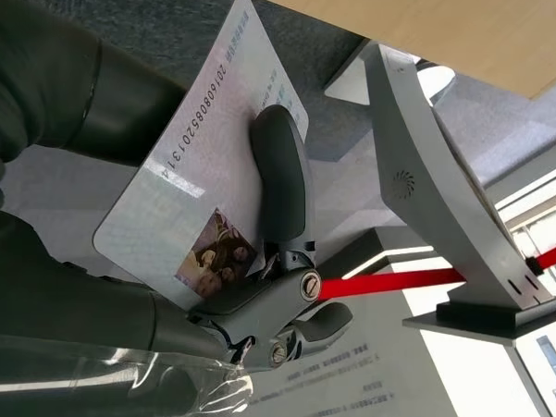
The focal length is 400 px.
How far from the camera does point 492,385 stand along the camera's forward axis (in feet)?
9.530

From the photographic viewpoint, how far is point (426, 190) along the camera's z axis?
1187 mm

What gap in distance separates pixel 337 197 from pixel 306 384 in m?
2.030

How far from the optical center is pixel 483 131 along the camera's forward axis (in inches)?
91.40

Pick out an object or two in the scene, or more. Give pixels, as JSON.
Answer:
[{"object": "ID card", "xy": [204, 185]}]

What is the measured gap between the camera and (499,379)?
9.765ft

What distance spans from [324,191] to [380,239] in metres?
1.023

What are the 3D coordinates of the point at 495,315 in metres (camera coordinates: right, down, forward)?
(0.543, 0.268, 0.981)

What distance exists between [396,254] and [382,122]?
6.540 ft

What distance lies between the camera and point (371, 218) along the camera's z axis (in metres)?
2.999

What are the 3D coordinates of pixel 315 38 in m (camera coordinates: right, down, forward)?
(0.118, -0.528, 1.238)

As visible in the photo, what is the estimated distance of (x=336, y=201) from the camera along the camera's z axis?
249.1 cm

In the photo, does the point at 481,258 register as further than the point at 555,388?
No

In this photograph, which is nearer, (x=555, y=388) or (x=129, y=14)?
(x=129, y=14)

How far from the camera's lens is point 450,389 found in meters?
2.631

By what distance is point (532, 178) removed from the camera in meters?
3.037

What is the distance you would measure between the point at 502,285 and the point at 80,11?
124.8 centimetres

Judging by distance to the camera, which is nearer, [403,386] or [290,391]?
[403,386]
